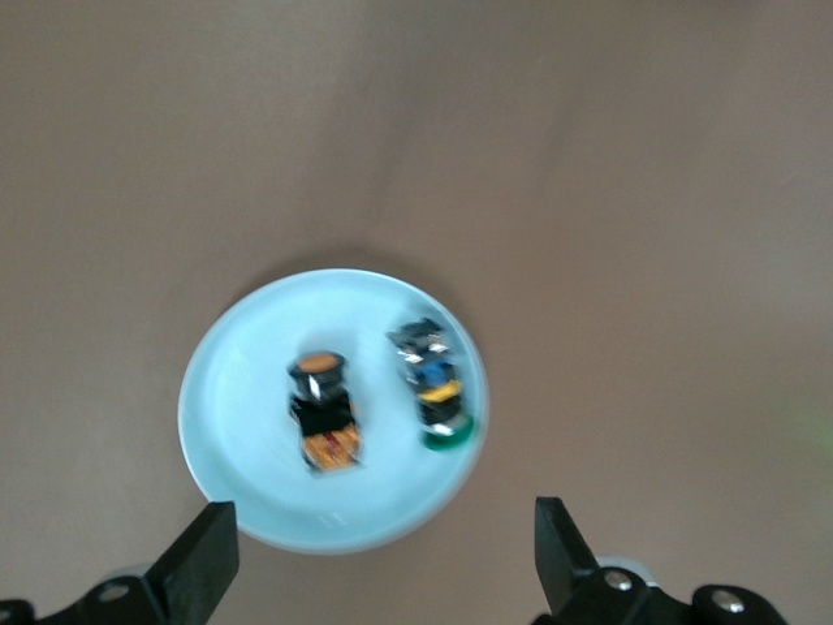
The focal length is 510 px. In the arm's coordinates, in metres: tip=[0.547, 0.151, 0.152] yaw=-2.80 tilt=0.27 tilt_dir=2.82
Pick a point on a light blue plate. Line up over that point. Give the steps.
Light blue plate: at (238, 435)
Going straight down, the gripper lands at: (348, 353)
Gap right in the picture ≈ -0.072 m
Gap up in the picture ≈ -0.048 m
Picture right, in the arm's axes = (cos(yaw), sin(yaw)) = (cos(-2.80), sin(-2.80)) = (-0.942, -0.335)
Picture up, in the arm's axes = (-sin(yaw), cos(yaw)) = (0.335, -0.942)
Move = gap right · picture right + gap up · picture up = -0.072 · (-0.942, -0.335) + (-0.048) · (0.335, -0.942) = (0.052, 0.069) m
New position = tip + move = (0.547, 0.151) + (0.052, 0.069) = (0.599, 0.220) m
Length of the move = √(0.052² + 0.069²) = 0.086 m
Lined up before moving (within 0.02 m)? 0.086 ≥ 0.02, so no
